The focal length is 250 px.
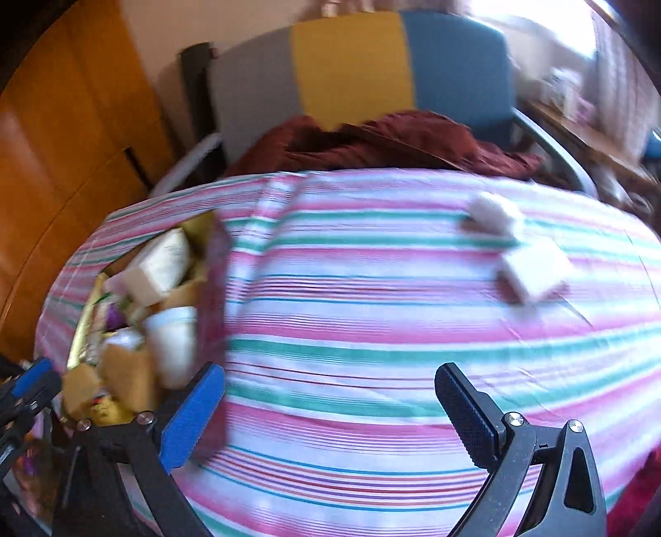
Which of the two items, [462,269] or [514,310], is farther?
[462,269]

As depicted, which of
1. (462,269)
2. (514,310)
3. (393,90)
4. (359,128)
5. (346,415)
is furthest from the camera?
(393,90)

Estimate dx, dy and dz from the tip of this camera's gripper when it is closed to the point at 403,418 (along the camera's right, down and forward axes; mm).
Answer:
(56, 63, 43)

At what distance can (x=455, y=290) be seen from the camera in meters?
0.230

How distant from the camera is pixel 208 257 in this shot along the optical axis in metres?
0.233

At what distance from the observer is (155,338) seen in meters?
0.181

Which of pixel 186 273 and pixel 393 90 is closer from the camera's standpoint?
pixel 186 273

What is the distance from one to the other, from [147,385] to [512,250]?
410 mm

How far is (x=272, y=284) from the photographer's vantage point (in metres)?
0.271

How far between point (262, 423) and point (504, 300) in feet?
0.834

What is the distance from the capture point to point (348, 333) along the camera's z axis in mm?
223

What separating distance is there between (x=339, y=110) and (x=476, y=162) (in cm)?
54.9

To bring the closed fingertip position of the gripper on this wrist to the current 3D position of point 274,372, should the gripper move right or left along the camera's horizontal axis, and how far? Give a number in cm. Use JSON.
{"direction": "left", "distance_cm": 4.9}

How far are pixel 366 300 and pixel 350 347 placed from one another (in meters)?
0.049

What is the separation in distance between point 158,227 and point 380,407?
0.516 meters

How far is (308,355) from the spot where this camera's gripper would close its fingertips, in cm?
9.2

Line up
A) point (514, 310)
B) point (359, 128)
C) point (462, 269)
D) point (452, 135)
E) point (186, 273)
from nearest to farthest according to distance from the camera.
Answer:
point (514, 310), point (462, 269), point (186, 273), point (452, 135), point (359, 128)

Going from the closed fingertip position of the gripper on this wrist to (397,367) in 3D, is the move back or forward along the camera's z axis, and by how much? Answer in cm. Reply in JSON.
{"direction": "forward", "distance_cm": 6.9}

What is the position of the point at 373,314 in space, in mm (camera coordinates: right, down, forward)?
(41, 24, 230)

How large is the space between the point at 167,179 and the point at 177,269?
1.964 ft

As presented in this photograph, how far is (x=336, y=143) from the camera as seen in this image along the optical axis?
1.546 ft

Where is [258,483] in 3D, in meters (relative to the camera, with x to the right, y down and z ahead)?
(-0.057, 0.156, 0.154)

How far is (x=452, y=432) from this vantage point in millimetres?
157

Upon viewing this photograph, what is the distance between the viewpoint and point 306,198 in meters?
0.352

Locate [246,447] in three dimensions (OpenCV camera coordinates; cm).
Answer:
(-6.9, 13.2, 17.4)

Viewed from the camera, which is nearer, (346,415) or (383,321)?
(346,415)

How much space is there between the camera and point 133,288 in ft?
0.781
